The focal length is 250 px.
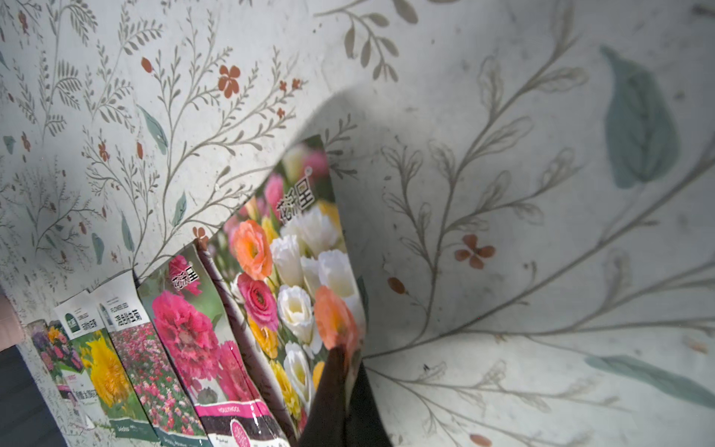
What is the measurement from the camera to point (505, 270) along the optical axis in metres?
0.09

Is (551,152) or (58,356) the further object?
(58,356)

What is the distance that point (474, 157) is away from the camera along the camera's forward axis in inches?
3.29

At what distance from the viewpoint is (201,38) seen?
12.0 cm

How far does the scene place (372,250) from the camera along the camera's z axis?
0.11 metres

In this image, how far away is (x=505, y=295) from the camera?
0.09m

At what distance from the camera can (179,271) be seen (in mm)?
167

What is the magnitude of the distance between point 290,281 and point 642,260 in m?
0.12

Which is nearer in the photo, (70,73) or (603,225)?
(603,225)

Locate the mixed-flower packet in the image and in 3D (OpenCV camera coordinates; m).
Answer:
(295,295), at (-0.025, 0.034, 0.121)

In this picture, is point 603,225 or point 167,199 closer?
point 603,225

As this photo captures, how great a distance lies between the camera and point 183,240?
0.17 m

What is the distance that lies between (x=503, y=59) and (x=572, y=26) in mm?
16

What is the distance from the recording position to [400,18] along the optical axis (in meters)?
0.08

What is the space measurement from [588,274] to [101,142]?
28.1 cm

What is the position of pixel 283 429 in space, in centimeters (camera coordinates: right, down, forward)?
(-4.0, 12.7, 16.2)

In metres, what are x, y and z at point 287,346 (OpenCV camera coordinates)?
(-0.032, 0.065, 0.138)

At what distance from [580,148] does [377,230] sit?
0.221 feet
